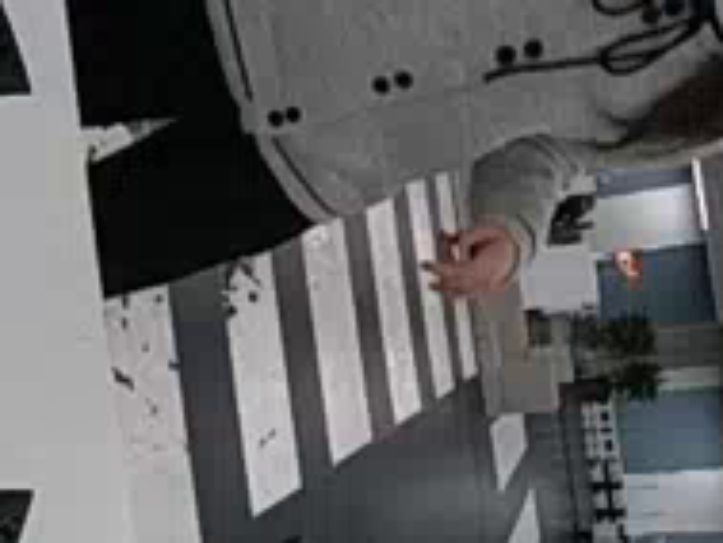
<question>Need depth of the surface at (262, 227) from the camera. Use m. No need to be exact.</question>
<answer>That's 1.01 m.</answer>
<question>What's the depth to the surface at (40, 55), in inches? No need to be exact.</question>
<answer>I'd say 25 in.</answer>
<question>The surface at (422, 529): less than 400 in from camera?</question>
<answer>yes</answer>
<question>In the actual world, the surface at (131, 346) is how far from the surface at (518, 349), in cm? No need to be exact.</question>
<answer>I get 589 cm.</answer>
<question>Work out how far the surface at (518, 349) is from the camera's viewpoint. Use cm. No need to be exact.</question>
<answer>Somewhere near 756 cm.</answer>
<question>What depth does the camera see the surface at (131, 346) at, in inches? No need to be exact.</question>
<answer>It's about 80 in away.</answer>
